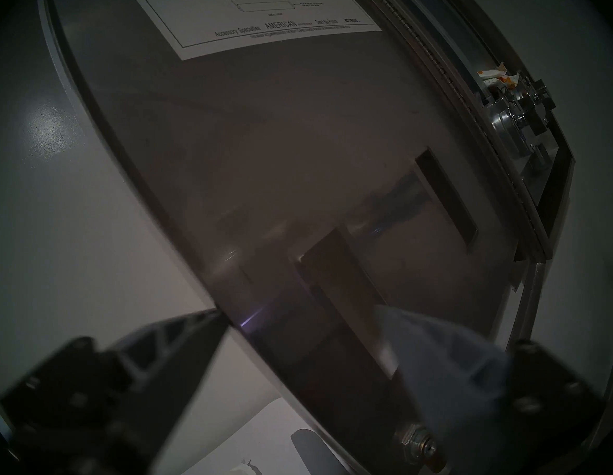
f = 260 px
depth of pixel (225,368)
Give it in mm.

401 millimetres

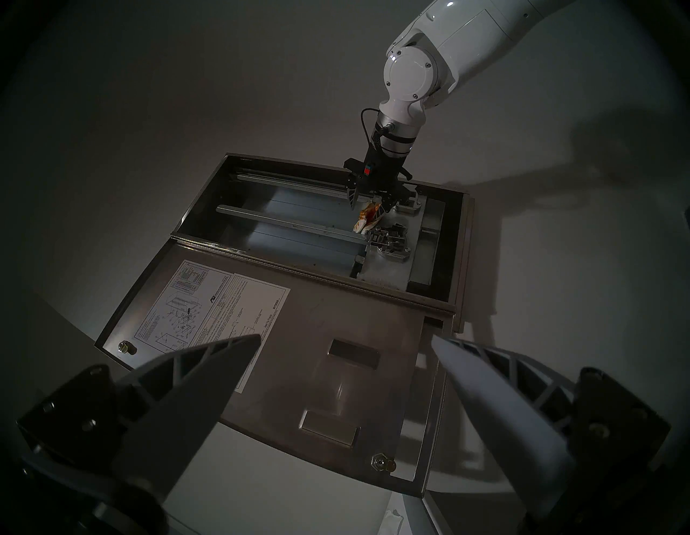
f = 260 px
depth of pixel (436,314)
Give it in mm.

479 millimetres

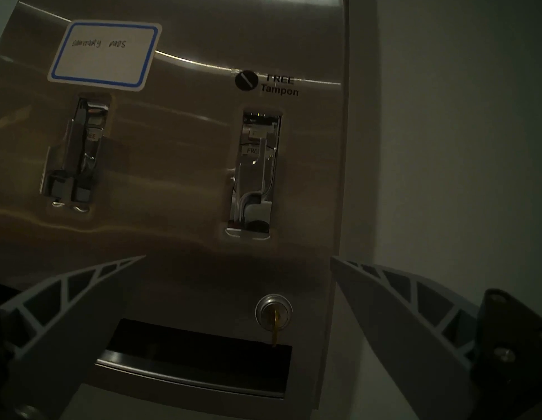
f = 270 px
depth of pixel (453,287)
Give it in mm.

241 millimetres

